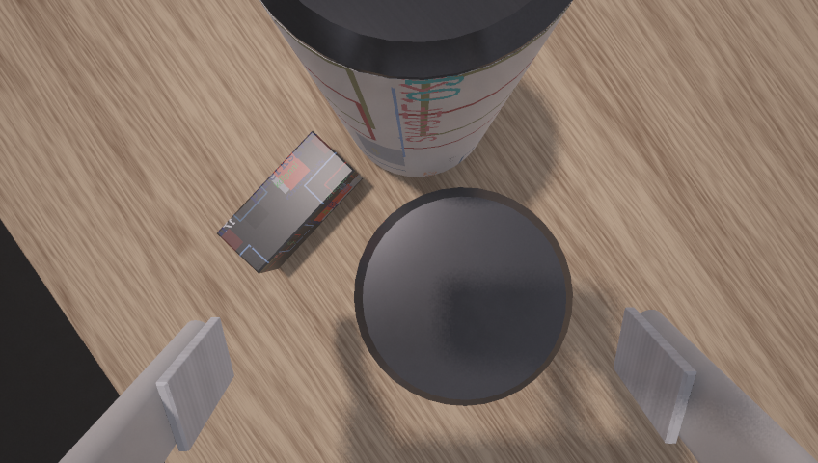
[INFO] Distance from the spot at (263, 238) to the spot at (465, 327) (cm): 9 cm
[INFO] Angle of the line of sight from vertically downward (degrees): 1°
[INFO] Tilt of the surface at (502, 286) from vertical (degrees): 90°
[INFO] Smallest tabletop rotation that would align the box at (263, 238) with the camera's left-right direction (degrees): 47°
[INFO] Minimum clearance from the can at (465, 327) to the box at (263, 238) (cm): 2 cm
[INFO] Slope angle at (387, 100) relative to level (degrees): 90°
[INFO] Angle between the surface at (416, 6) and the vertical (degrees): 90°
